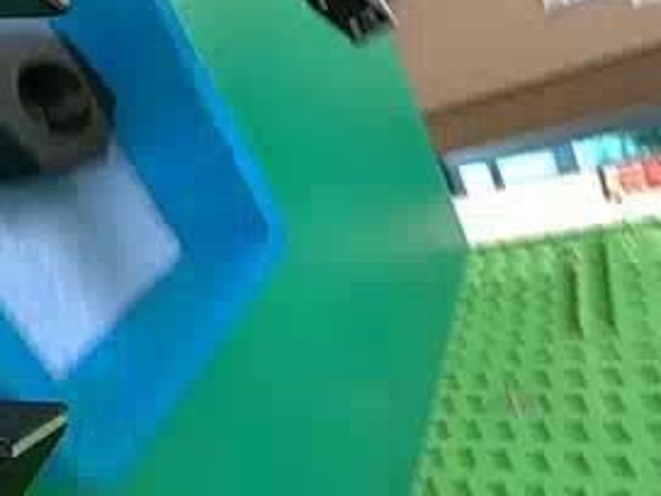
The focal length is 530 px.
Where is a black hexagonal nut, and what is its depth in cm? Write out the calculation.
Pixel: (23, 76)
Opposite edges: (26, 35), (26, 178)
Size in the image = 178 - 35 = 143 px
True size ≈ 9.3 cm
Distance from the camera = focal length · true size / size in the image = 530 · 9.3 / 143 = 34.5 cm
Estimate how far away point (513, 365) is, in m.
0.88
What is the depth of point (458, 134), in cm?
266.0
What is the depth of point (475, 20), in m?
2.48
